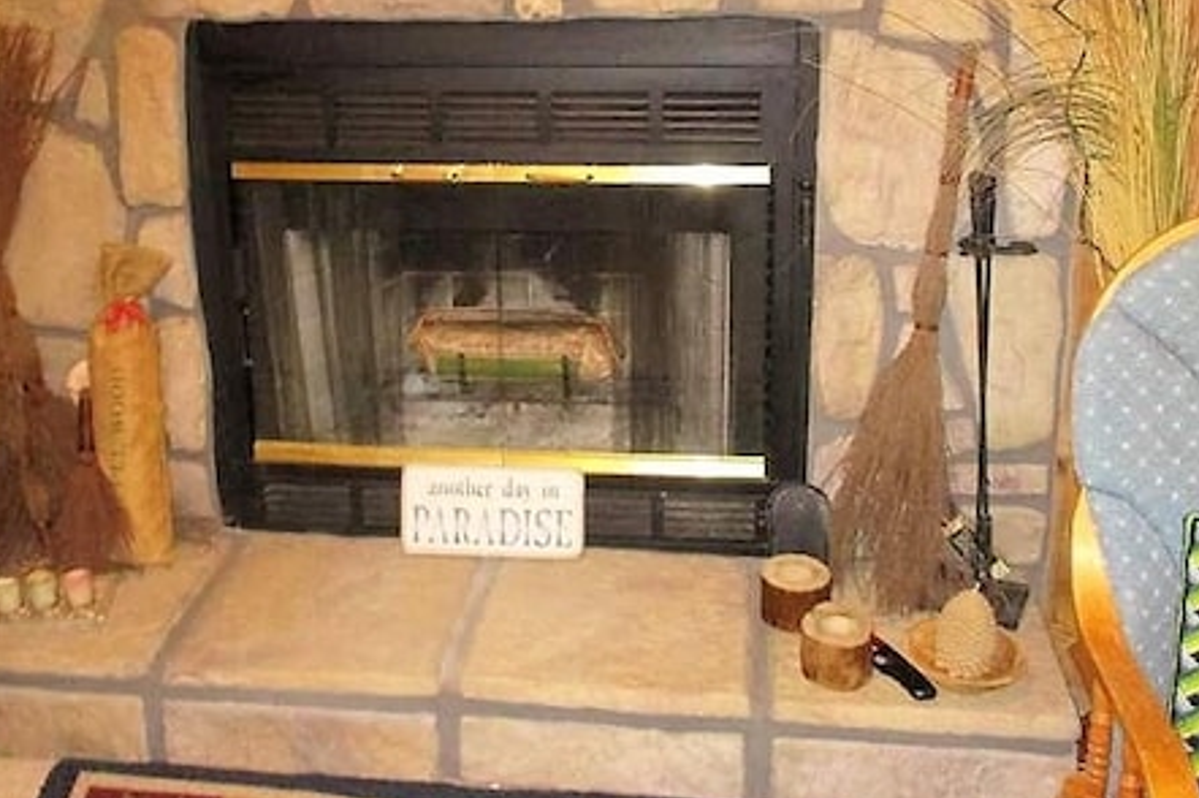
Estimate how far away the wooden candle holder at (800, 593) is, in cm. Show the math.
Edges: (795, 553), (795, 632)
Physical span ≈ 12.5 cm
Span in pixels = 632 - 553 = 79 px
Focal length ≈ 1470 px
Depth = focal length · physical span / span in pixels = 1470 · 12.5 / 79 = 232.6 cm
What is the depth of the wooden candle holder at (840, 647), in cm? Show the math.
Edges: (836, 602), (836, 691)
Physical span ≈ 13.3 cm
Span in pixels = 691 - 602 = 89 px
Depth = focal length · physical span / span in pixels = 1470 · 13.3 / 89 = 219.7 cm
